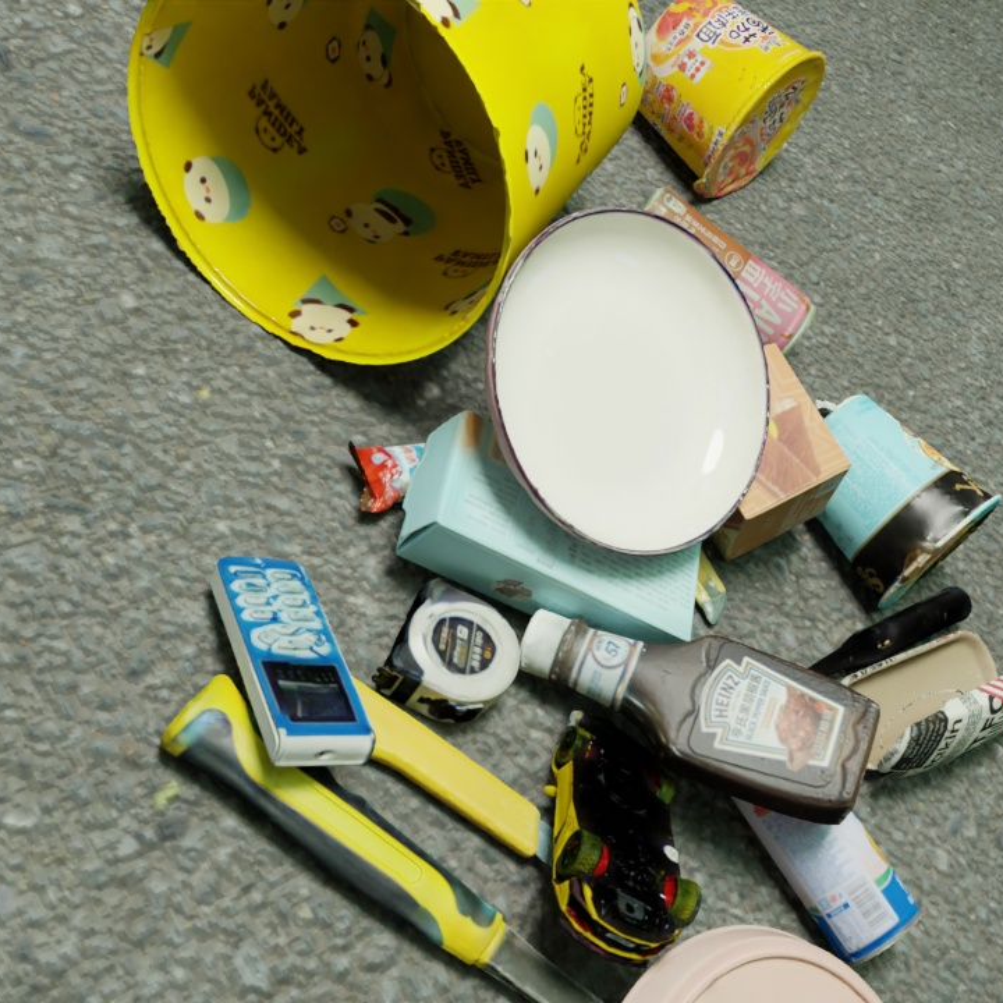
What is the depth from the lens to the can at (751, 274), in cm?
94.0
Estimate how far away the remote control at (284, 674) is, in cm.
61.3
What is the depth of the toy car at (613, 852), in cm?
65.1
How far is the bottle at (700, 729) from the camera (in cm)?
69.4
